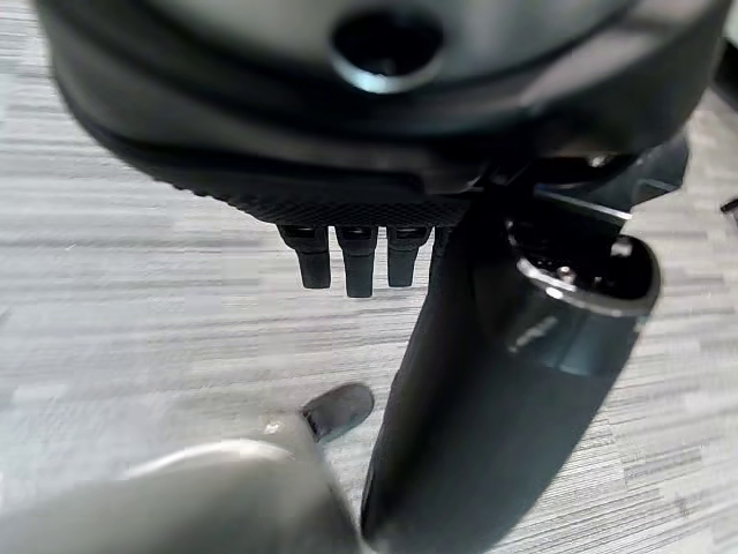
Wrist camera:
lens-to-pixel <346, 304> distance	577 mm.
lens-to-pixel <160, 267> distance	532 mm.
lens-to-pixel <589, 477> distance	602 mm.
